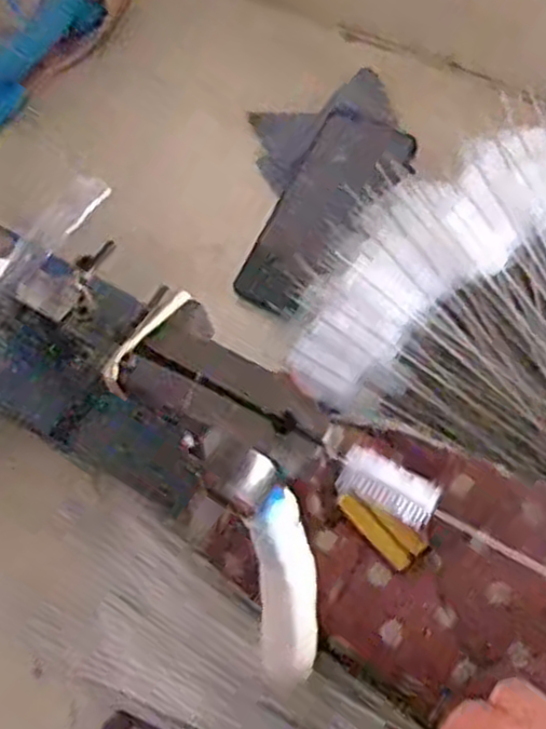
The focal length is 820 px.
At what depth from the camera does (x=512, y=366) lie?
45.5 cm

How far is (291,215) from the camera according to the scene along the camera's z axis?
0.59 meters

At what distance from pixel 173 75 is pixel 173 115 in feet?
0.12

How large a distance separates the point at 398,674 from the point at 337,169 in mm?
340

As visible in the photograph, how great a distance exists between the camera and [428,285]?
17.43 inches

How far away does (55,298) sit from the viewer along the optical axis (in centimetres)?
41.7

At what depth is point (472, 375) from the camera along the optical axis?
1.508 feet

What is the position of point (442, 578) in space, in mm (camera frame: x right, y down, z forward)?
(88, 108, 422)

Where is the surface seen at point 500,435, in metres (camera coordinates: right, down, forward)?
(0.132, 0.039, 0.465)

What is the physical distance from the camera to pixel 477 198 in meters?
0.41

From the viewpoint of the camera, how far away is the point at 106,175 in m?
0.74

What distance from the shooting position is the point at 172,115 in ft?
2.45

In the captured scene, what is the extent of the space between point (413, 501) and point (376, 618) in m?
0.11

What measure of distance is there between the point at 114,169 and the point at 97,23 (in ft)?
0.42

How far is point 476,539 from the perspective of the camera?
1.378 ft

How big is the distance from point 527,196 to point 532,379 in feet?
0.36

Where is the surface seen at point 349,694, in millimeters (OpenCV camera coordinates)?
(41, 167, 433)
